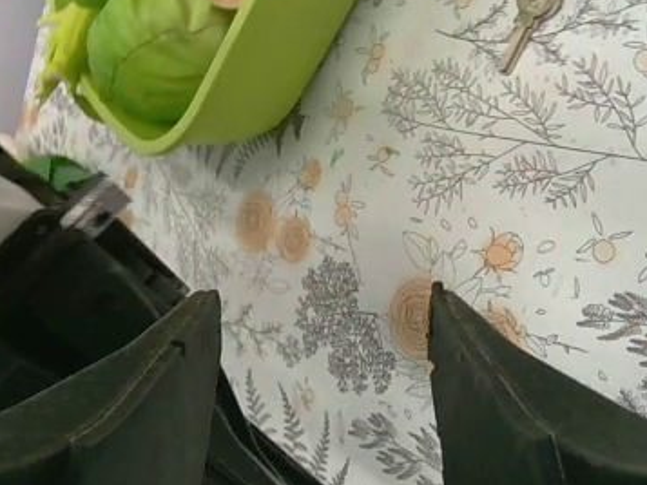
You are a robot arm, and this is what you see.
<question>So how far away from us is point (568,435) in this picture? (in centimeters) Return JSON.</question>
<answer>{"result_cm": 7.6}</answer>
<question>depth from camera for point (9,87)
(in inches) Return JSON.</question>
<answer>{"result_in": 32.1}</answer>
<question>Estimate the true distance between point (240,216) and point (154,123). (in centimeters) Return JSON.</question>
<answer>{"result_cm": 8.0}</answer>
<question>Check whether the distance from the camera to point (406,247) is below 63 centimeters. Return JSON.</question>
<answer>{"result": true}</answer>
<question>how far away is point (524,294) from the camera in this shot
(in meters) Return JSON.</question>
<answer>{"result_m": 0.307}</answer>
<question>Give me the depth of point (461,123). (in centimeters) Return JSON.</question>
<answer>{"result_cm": 33.8}</answer>
